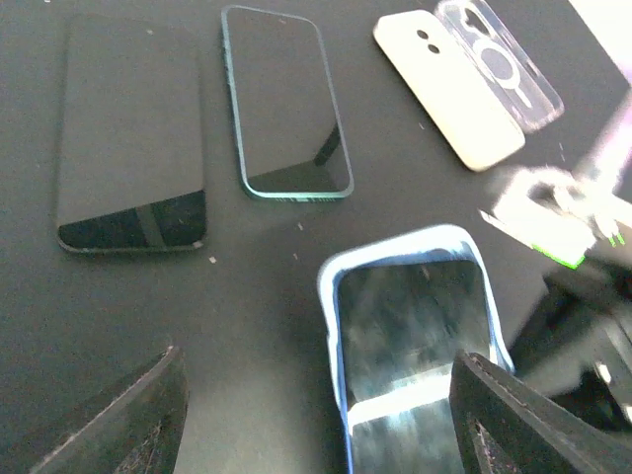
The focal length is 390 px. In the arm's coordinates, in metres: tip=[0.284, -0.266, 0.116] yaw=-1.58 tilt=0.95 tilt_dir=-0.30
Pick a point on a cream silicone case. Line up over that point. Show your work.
Cream silicone case: at (475, 122)
Where the gripper would land: (239, 397)
Error right in the image: about 0.178 m
Error up in the image: about 0.221 m
Image right, in the arm's axes = (cos(yaw), sin(yaw)) = (cos(-1.58), sin(-1.58)) = (-0.009, -1.000)
Image up, in the arm's axes = (-sin(yaw), cos(yaw)) = (1.000, -0.009)
Move = error right * image right + error up * image up = 0.178 * (-0.009, -1.000) + 0.221 * (1.000, -0.009) = (0.219, -0.180) m
New position = tip + move = (0.284, -0.266) + (0.219, -0.180) = (0.503, -0.446) m
Length of the move = sqrt(0.219^2 + (-0.180)^2) = 0.283 m
Lined up already (within 0.02 m)? 0.283 >= 0.02, so no
